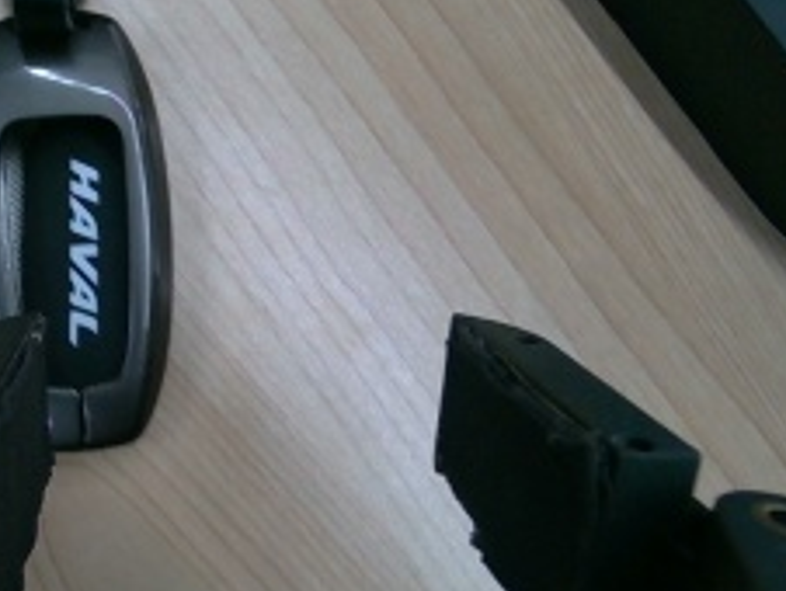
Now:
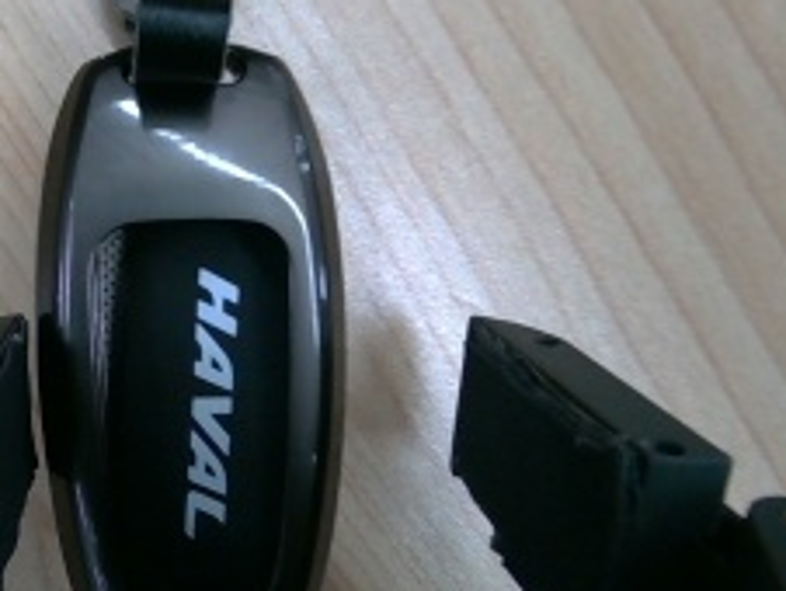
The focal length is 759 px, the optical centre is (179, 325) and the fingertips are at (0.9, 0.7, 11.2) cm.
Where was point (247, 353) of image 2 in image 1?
[106, 214]
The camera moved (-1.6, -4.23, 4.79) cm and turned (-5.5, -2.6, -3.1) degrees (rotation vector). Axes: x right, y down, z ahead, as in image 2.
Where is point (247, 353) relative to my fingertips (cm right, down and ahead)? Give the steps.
Match in image 1: (106, 214)
Lens distortion: small
Without the rotation = (106, 214) rotated by (5.5, 2.6, 3.1) degrees = (148, 136)
Parallax in y = 136 - 353 = -217 px
Pixels from centre = 136 - 325 = -189 px
Depth = (focal length * move down - pixels from centre * move ahead) / parallax = (759 * (-4.23) - (-189) * 4.79) / (-217) = (-3210.57 - (-905.31)) / (-217) = -2305.26 / (-217) = 10.6 cm
Right of the camera = (x - centre x) * depth / focal length = (247 - 179) * 10.6 / 759 = 0.9 cm
Down from the camera = (y - centre y) * depth / focal length = (353 - 325) * 10.6 / 759 = 0.4 cm
From the fingertips = (right, down, depth) - fingertips = (0.9, 0.4, 10.6) - (0.9, 0.7, 11.2) = (0.0, -0.3, -0.6) cm
Between the fingers? yes
